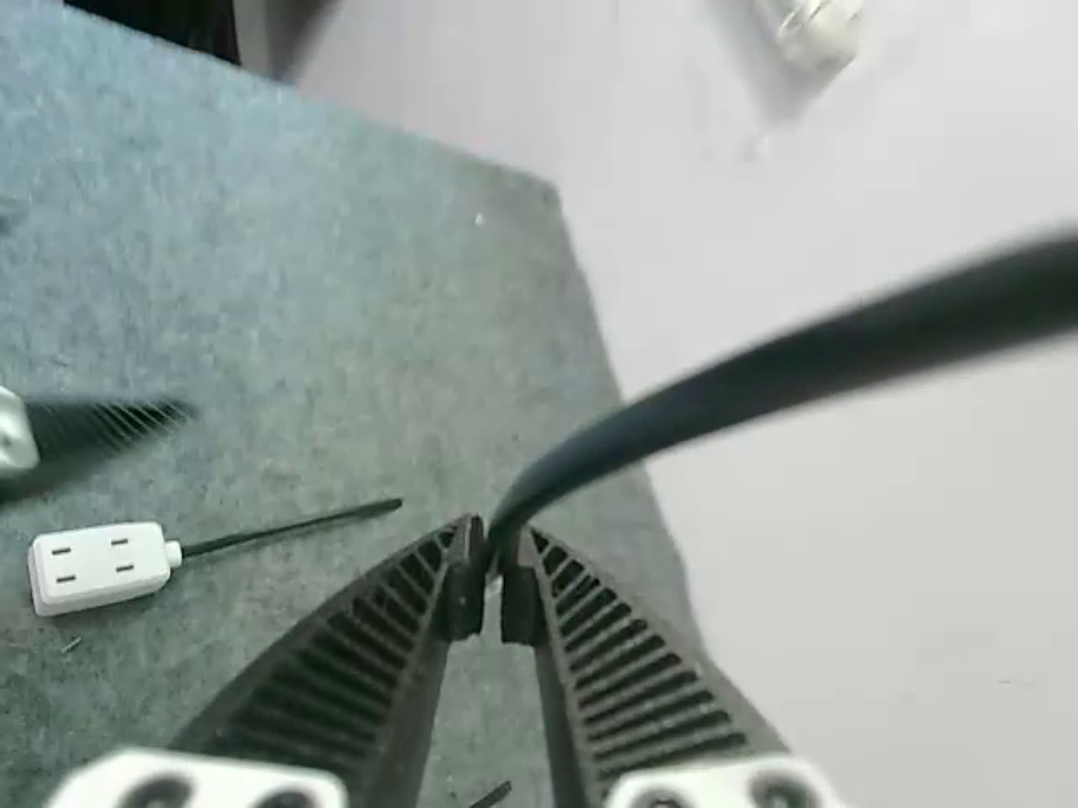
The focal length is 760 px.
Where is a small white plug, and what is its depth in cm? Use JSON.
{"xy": [85, 568], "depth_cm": 31.6}
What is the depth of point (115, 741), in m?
0.309
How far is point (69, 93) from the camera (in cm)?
45.2
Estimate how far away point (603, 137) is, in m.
0.689
